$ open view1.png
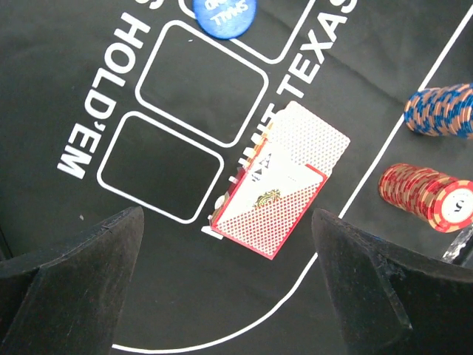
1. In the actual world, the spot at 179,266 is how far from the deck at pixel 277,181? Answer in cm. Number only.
12.5
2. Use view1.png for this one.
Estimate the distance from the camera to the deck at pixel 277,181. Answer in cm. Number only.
24.3
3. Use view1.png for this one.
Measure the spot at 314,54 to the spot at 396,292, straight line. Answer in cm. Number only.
21.6
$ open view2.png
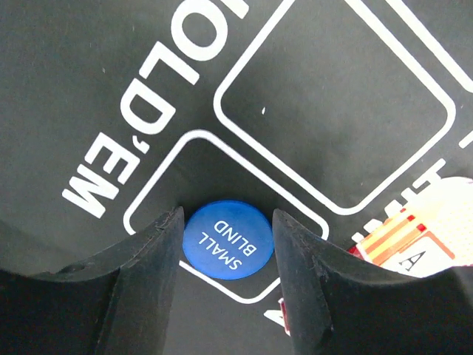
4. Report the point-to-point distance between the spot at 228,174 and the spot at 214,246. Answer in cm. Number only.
4.0
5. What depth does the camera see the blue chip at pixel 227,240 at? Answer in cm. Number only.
15.0
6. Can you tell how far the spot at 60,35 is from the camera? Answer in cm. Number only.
11.8
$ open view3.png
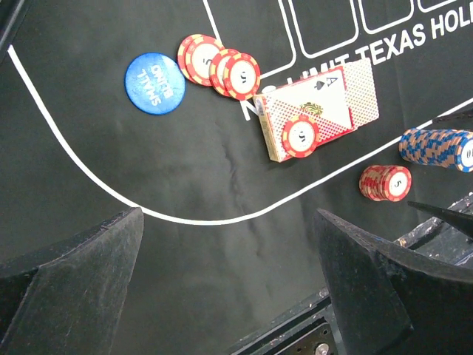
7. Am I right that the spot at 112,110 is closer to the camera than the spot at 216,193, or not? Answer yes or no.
Yes
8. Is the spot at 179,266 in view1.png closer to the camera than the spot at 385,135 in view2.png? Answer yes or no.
No
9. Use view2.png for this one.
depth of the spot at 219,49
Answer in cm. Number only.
12.0
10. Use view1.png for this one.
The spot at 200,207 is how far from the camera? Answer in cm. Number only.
26.4
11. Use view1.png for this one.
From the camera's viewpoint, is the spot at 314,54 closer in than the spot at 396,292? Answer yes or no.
No
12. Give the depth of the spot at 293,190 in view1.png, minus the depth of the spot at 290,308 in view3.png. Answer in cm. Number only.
-9.7
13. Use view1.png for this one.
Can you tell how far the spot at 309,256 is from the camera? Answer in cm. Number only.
29.0
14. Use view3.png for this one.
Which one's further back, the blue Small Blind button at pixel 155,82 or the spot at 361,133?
spot at 361,133
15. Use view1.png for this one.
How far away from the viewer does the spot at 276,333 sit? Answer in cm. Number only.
30.9
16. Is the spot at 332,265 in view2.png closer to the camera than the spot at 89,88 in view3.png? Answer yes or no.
Yes
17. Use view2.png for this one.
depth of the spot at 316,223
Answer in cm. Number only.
15.3
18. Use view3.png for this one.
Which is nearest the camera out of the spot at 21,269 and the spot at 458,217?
spot at 21,269
